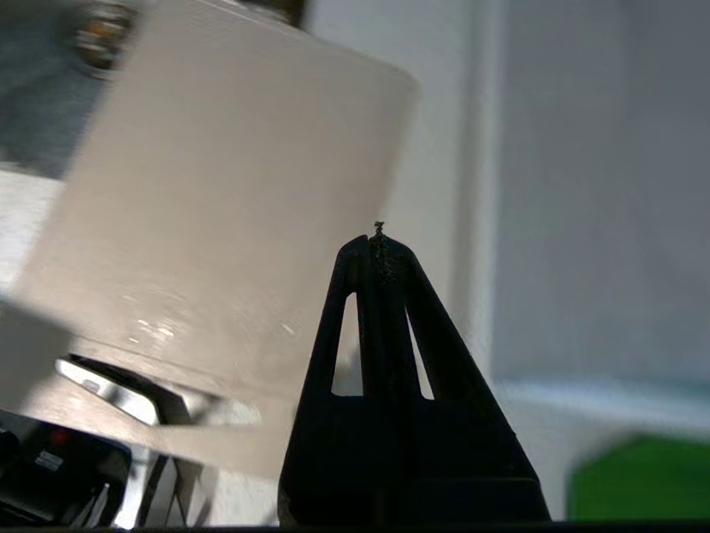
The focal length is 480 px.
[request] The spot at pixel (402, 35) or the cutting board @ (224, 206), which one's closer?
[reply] The cutting board @ (224, 206).
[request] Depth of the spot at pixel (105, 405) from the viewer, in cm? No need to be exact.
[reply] Around 34 centimeters.
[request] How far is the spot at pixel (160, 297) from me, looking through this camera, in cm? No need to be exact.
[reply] Around 36 centimeters.
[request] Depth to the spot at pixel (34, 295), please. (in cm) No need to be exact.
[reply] Around 34 centimeters.
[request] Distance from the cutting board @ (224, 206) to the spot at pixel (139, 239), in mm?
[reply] Around 72 millimeters.
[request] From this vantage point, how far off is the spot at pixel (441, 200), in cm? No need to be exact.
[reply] Around 45 centimeters.
